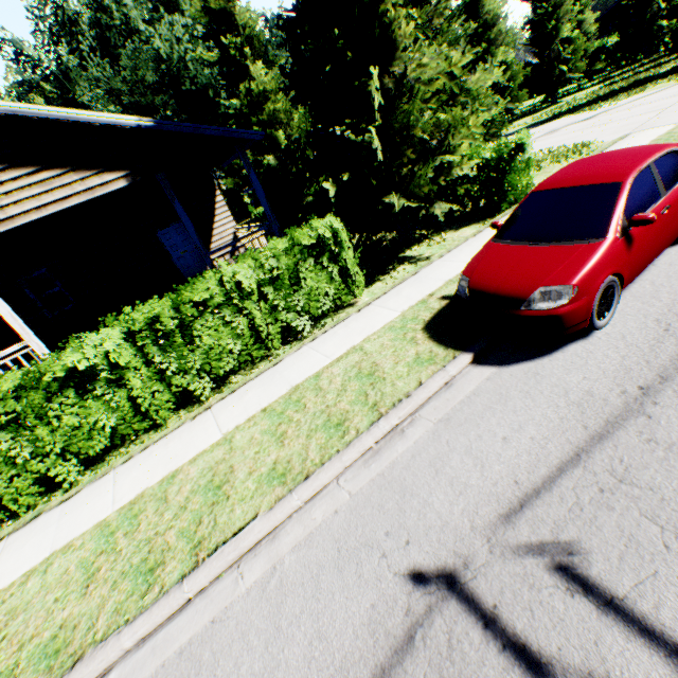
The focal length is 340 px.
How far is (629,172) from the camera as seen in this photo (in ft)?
15.1

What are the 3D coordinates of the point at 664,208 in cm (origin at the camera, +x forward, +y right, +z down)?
(464, 446, -179)

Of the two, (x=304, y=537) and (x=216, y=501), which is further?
(x=216, y=501)

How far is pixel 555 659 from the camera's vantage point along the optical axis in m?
2.18

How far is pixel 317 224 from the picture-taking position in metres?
7.70

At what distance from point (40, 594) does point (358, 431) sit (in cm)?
427

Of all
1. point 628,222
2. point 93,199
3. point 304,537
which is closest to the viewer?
point 304,537

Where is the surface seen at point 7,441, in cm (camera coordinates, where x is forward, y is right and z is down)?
(557, -544, 168)

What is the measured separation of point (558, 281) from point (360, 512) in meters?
3.61

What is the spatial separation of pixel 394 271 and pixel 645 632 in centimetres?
798

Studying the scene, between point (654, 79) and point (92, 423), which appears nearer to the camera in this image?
point (92, 423)

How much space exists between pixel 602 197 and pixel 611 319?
1.66 meters

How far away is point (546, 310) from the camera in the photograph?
422cm

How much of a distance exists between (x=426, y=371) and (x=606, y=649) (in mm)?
3217

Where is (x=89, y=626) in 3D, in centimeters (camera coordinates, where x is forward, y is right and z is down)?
(347, -255, 294)

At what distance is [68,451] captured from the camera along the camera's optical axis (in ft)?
19.9

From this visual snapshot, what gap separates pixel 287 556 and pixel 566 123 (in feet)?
83.1

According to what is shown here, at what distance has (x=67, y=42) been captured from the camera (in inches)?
1543

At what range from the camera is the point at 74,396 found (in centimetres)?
571

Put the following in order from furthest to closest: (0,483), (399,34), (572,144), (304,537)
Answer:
(572,144)
(399,34)
(0,483)
(304,537)

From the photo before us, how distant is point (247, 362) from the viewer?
7.43 meters

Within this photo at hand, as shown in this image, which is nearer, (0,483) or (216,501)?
(216,501)

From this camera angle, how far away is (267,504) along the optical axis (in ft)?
13.0
